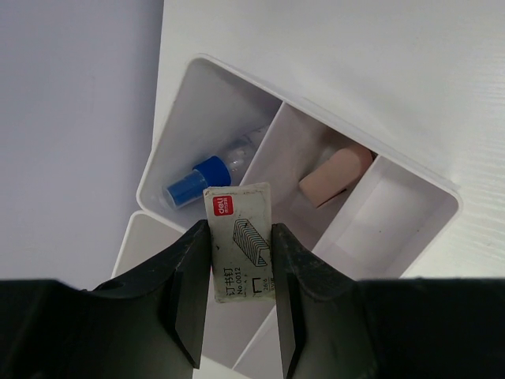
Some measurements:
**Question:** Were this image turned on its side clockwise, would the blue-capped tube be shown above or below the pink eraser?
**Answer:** above

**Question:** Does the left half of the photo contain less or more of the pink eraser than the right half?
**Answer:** less

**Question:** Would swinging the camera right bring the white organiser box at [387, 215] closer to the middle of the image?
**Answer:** yes

